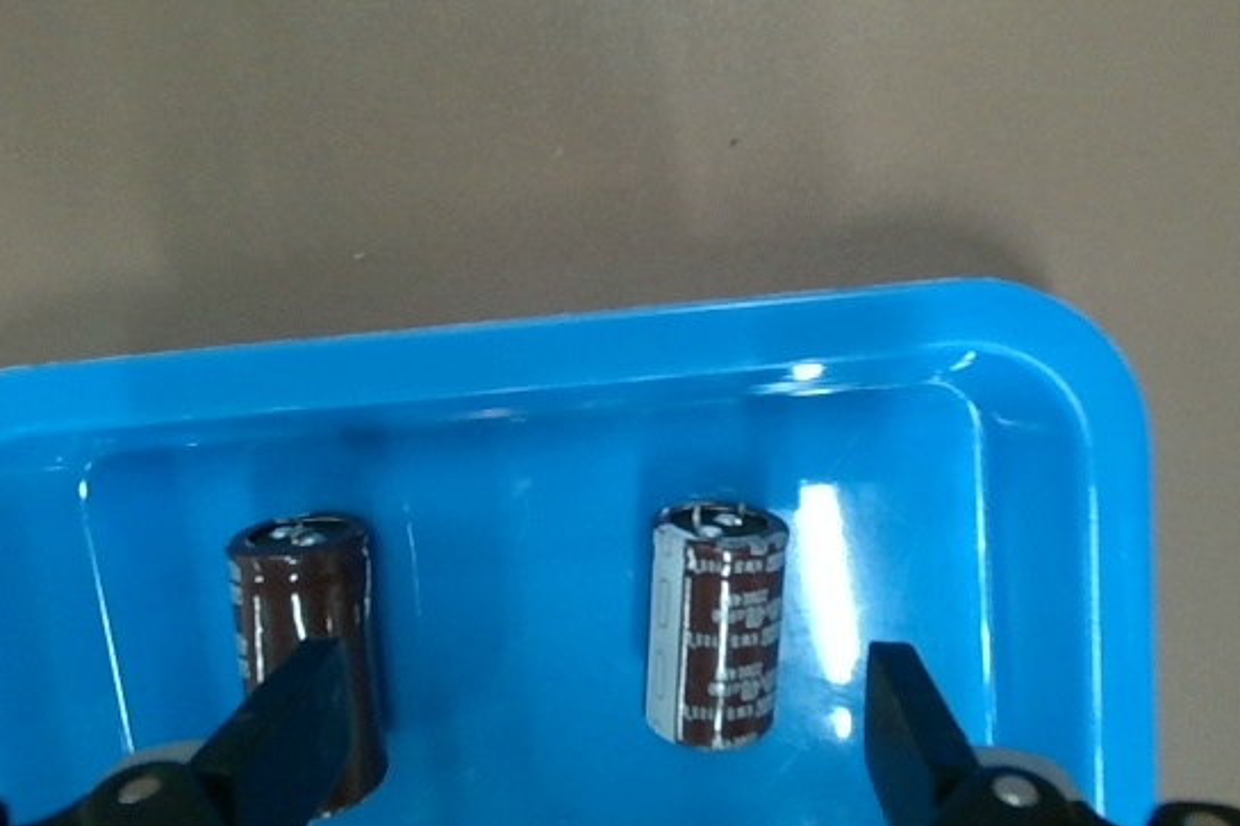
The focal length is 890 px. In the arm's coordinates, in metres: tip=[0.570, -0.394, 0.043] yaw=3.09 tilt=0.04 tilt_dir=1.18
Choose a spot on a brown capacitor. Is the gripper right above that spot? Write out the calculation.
Brown capacitor: at (299, 567)
Spot straight below the gripper: (622, 588)
Gap right in the picture: about -0.067 m
Gap up in the picture: about 0.016 m
Picture right, in the arm's axes = (cos(yaw), sin(yaw)) = (cos(3.09), sin(3.09)) = (-0.999, 0.052)
Picture up, in the arm's axes = (-sin(yaw), cos(yaw)) = (-0.052, -0.999)
Move = gap right * picture right + gap up * picture up = -0.067 * (-0.999, 0.052) + 0.016 * (-0.052, -0.999) = (0.066, -0.019) m
New position = tip + move = (0.570, -0.394) + (0.066, -0.019) = (0.636, -0.413) m
Length of the move = sqrt(0.066^2 + (-0.019)^2) = 0.069 m
Lined up (within 0.02 m)? 0.069 >= 0.02, so no
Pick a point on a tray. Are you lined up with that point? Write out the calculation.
Tray: at (945, 431)
Spot straight below the gripper: (622, 588)
Gap right in the picture: about 0.076 m
Gap up in the picture: about 0.038 m
Picture right, in the arm's axes = (cos(yaw), sin(yaw)) = (cos(3.09), sin(3.09)) = (-0.999, 0.052)
Picture up, in the arm's axes = (-sin(yaw), cos(yaw)) = (-0.052, -0.999)
Move = gap right * picture right + gap up * picture up = 0.076 * (-0.999, 0.052) + 0.038 * (-0.052, -0.999) = (-0.078, -0.034) m
New position = tip + move = (0.570, -0.394) + (-0.078, -0.034) = (0.492, -0.428) m
Length of the move = sqrt((-0.078)^2 + (-0.034)^2) = 0.085 m
Lined up (within 0.02 m)? 0.085 >= 0.02, so no
